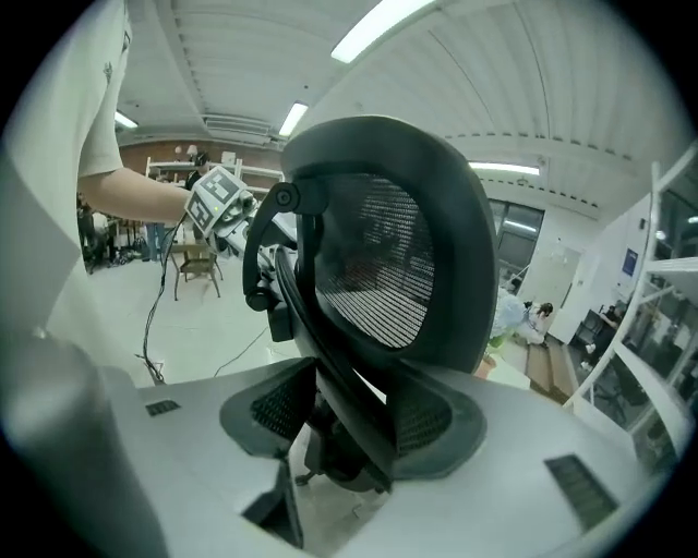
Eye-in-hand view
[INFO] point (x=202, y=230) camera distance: 0.22 meters
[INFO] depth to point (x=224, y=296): 1.74 meters
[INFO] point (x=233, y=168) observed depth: 2.66 meters
